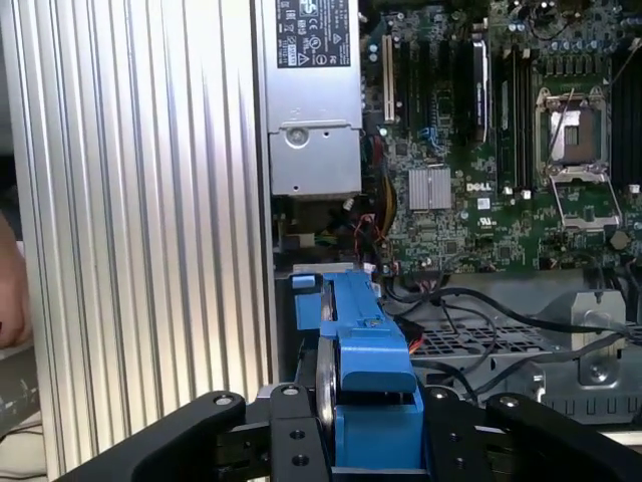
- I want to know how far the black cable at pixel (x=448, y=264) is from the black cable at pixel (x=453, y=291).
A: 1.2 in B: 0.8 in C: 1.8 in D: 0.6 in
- A: 1.2 in
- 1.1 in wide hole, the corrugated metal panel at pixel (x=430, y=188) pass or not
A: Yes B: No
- B: No
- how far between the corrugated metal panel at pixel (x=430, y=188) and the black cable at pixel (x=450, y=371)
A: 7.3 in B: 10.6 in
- A: 7.3 in
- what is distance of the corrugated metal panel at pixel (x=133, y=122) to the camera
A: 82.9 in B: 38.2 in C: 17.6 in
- C: 17.6 in
